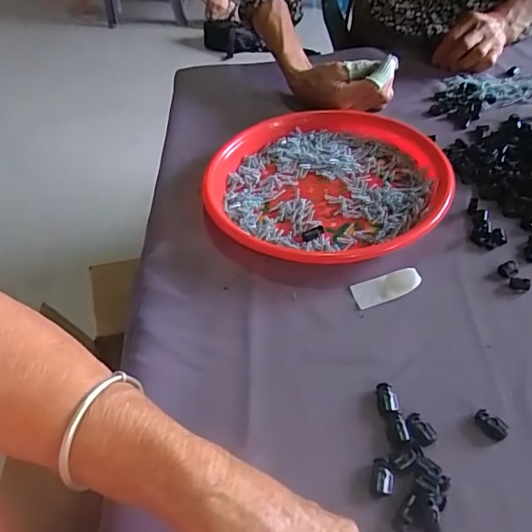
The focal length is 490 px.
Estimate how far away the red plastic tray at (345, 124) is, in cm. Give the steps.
Edge pixels: (201, 183), (456, 183)
Actual size ≈ 26.1 cm
Apparent size = 456 - 201 = 255 px
Depth = focal length · actual size / apparent size = 490 · 26.1 / 255 = 50.2 cm
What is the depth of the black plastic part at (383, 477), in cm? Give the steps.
Edge pixels: (385, 458), (380, 497)
Actual size ≈ 2.4 cm
Apparent size = √((385 - 380)² + (497 - 458)²) = 39 px
Depth = focal length · actual size / apparent size = 490 · 2.4 / 39 = 30.2 cm
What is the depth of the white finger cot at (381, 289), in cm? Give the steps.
Edge pixels: (353, 299), (420, 276)
Actual size ≈ 5.9 cm
Apparent size = √((420 - 353)² + (299 - 276)²) = 71 px
Depth = focal length · actual size / apparent size = 490 · 5.9 / 71 = 40.7 cm
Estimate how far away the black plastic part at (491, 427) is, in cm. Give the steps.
Edge pixels: (474, 414), (507, 436)
Actual size ≈ 2.5 cm
Apparent size = √((507 - 474)² + (436 - 414)²) = 40 px
Depth = focal length · actual size / apparent size = 490 · 2.5 / 40 = 30.6 cm
